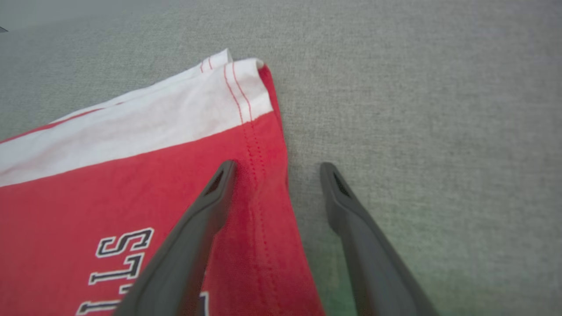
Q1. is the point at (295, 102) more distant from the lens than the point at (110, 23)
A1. no

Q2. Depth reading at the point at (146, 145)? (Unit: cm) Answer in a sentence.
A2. The distance between the lens and the point at (146, 145) is 11.7 cm.

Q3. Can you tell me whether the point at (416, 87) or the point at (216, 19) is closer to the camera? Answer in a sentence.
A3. Between the point at (416, 87) and the point at (216, 19), the one more in the foreground is the point at (416, 87).

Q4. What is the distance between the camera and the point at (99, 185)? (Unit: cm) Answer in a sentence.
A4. Along the camera's viewing axis, the point at (99, 185) is 11.1 cm out.

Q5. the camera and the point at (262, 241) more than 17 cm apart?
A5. no

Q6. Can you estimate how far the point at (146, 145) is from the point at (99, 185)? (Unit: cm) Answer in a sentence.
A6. The Euclidean distance from the point at (99, 185) to the point at (146, 145) measures 3.2 cm.

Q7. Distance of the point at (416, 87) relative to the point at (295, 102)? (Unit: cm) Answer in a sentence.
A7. The point at (295, 102) and the point at (416, 87) are 6.1 cm apart.

